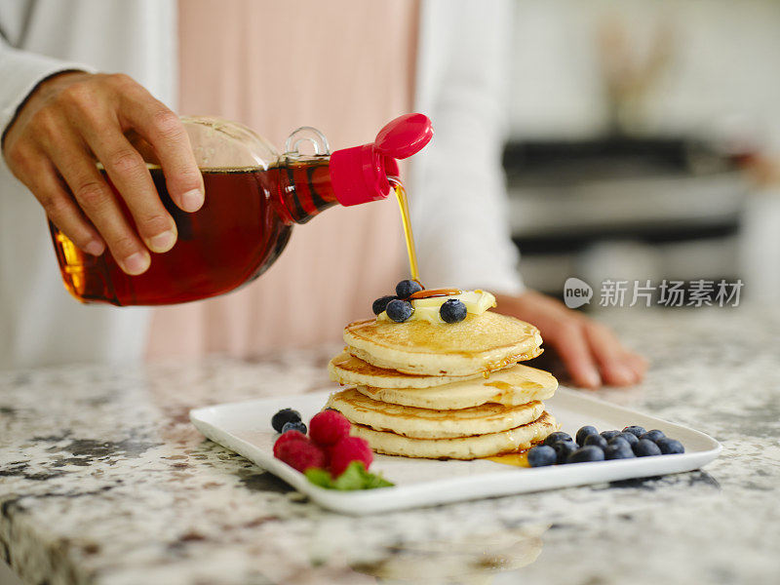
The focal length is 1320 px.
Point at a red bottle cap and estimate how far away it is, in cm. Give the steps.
Location: (377, 160)
Endpoints: (335, 195), (427, 118)
Apparent size = √((427 - 335)² + (195 - 118)²) = 120 px
True size ≈ 6.0 cm
Depth = focal length × true size / apparent size = 1320 × 6.0 / 120 = 66.0 cm
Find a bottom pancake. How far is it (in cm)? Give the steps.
Location: (460, 444)
Endpoints: (353, 434), (556, 430)
Apparent size = √((556 - 353)² + (434 - 430)²) = 203 px
True size ≈ 9.9 cm
Depth = focal length × true size / apparent size = 1320 × 9.9 / 203 = 64.4 cm
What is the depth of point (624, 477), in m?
0.609
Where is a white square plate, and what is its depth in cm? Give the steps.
Location: (451, 474)
Endpoints: (194, 423), (713, 458)
Apparent size = √((713 - 194)² + (458 - 423)²) = 520 px
True size ≈ 24.4 cm
Depth = focal length × true size / apparent size = 1320 × 24.4 / 520 = 61.9 cm
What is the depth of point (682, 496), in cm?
59.3
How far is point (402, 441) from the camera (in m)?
0.640
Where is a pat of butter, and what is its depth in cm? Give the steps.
Location: (436, 303)
Endpoints: (376, 317), (494, 297)
Apparent size = √((494 - 376)² + (317 - 297)²) = 120 px
True size ≈ 6.2 cm
Depth = focal length × true size / apparent size = 1320 × 6.2 / 120 = 68.2 cm
